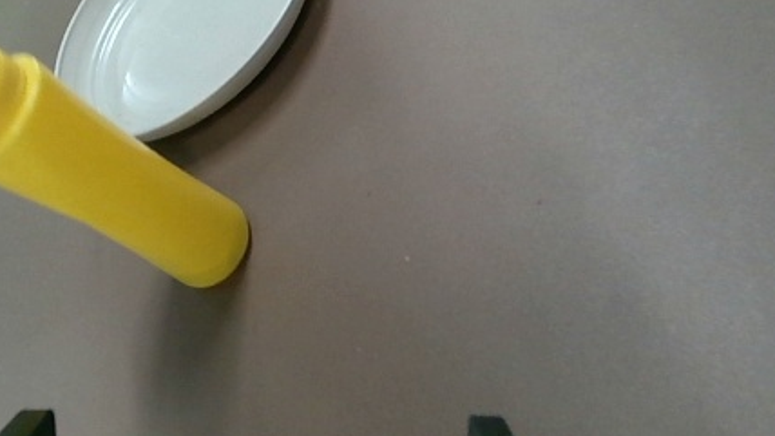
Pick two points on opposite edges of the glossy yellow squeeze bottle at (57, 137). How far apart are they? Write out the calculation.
Real size ≈ 3.9 cm
Edge pixels: (28, 197), (77, 99)
Size in pixels = sqrt((77 - 28)^2 + (197 - 99)^2) = 110 px
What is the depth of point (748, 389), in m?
0.210
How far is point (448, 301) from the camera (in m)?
0.273
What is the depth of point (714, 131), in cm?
25.2
